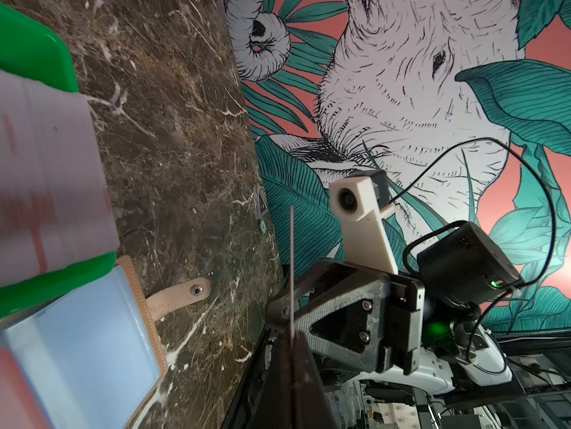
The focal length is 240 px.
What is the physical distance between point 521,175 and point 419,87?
0.298 metres

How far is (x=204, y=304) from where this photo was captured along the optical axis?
288 mm

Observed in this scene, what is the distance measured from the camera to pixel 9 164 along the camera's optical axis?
0.101m

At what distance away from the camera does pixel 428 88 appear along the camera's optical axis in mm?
543

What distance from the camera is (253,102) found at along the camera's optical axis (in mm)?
634

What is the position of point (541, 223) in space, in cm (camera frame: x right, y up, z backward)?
(59.7, -2.0, -54.7)

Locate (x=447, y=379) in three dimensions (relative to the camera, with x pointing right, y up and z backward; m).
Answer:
(0.251, -0.239, -0.372)

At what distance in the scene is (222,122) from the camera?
0.425 metres

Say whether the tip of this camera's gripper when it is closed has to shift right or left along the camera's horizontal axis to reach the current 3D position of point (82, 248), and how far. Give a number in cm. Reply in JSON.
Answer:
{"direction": "left", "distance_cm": 10.6}

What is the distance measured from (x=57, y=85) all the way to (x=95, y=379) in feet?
0.540

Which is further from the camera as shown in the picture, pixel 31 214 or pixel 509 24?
pixel 509 24

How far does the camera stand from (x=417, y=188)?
58.6 cm

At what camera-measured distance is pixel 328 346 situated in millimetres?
151

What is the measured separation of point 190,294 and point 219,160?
8.79 inches

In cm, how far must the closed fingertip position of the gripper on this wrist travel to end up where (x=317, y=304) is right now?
5.7

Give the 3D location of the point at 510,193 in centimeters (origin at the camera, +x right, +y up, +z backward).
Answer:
(52.3, 4.5, -54.5)

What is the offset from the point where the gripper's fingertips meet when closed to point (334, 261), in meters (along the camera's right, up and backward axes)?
(0.039, 0.011, -0.107)

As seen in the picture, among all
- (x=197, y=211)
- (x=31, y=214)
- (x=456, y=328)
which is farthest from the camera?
(x=197, y=211)

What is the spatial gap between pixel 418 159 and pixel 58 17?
630 mm

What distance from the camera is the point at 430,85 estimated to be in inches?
21.29

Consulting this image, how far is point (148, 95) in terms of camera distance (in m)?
0.255

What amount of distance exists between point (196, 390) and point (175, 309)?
8.9 cm

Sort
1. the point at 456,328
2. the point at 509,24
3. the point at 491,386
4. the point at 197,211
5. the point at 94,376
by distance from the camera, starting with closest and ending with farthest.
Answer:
the point at 94,376
the point at 456,328
the point at 197,211
the point at 491,386
the point at 509,24

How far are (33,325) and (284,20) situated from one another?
0.699m

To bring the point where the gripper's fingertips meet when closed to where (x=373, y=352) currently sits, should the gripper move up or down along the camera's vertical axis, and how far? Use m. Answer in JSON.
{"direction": "down", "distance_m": 0.037}

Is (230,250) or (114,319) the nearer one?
(114,319)
